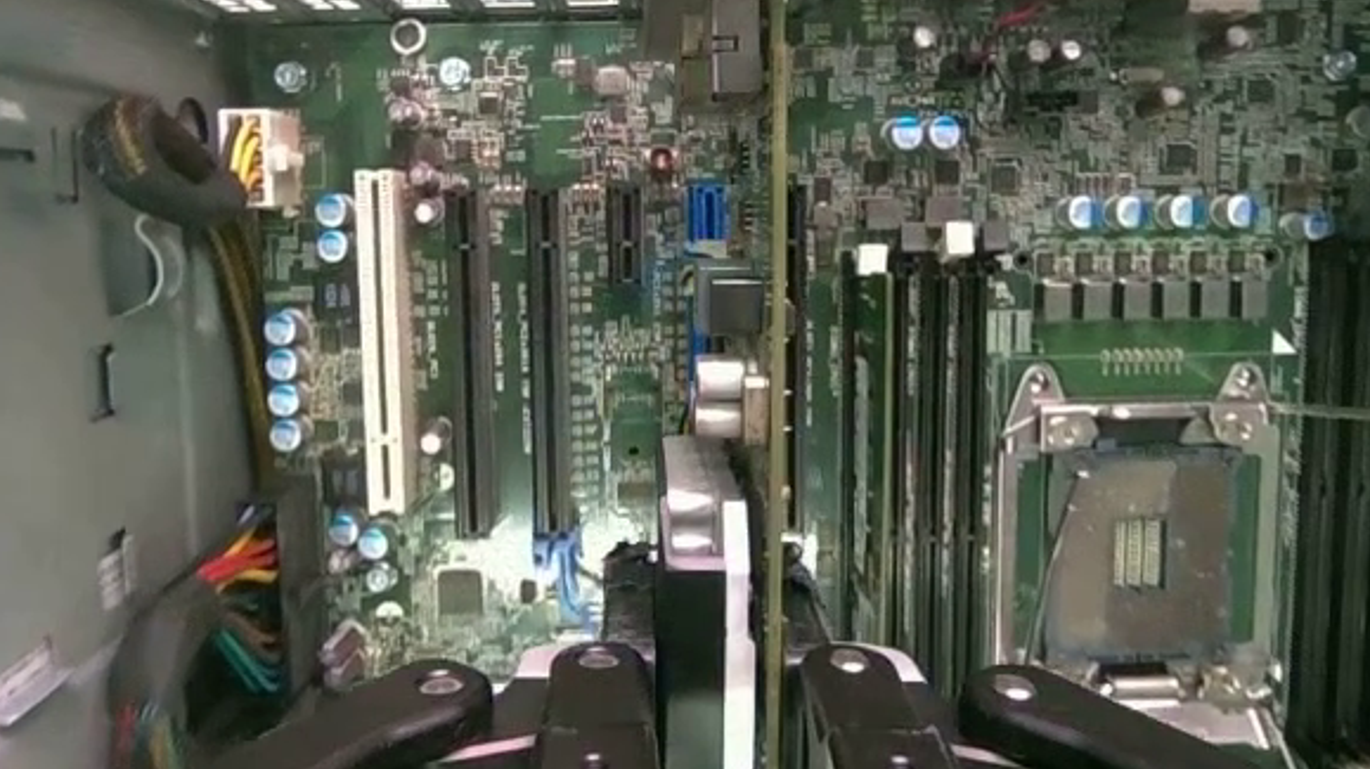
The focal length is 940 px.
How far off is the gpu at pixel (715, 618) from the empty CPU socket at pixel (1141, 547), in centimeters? 18.2 cm
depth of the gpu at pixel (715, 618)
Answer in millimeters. 118 mm
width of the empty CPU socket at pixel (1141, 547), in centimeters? 7.6 cm
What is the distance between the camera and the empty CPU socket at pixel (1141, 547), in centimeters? 24.9 cm
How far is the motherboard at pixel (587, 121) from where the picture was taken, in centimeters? 23.9 cm
